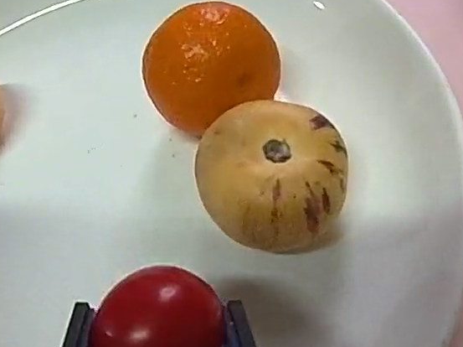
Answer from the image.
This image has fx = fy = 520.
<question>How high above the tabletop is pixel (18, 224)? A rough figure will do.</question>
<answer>Its height is 0 mm.</answer>
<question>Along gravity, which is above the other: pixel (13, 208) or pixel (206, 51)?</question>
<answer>Pixel (206, 51) is higher.</answer>
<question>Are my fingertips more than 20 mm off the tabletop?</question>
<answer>yep</answer>
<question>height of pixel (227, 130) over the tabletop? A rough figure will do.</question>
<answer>Its height is 34 mm.</answer>
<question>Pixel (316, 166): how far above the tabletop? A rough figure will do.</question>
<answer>It's 31 mm up.</answer>
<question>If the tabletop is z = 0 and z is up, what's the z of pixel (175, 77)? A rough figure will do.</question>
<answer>Its height is 33 mm.</answer>
